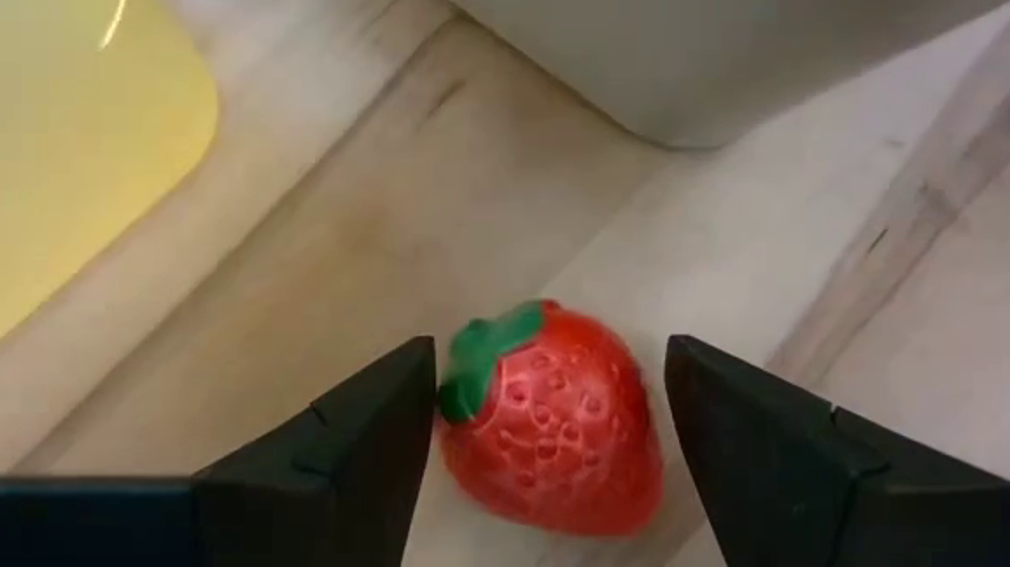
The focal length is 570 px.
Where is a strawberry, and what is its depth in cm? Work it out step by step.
Location: (554, 413)
Endpoints: (441, 418), (652, 418)
Size in the image = 652 - 441 = 211 px
Physical size ≈ 3.6 cm
Depth = focal length · physical size / size in the image = 570 · 3.6 / 211 = 9.7 cm
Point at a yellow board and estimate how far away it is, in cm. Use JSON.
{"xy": [42, 130], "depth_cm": 8.3}
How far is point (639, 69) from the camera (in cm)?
9.8
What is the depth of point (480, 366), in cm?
9.6
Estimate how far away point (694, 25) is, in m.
0.080
